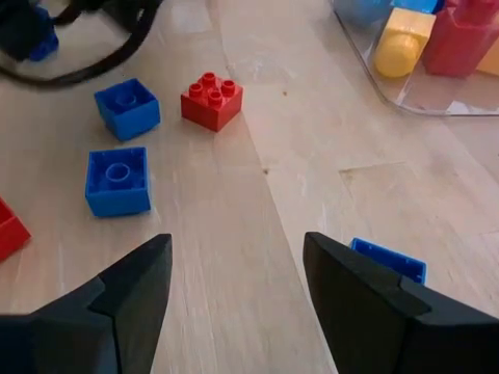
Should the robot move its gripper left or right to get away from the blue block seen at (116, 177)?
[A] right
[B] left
[A] right
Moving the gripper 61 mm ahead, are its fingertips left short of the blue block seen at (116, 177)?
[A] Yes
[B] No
[A] Yes
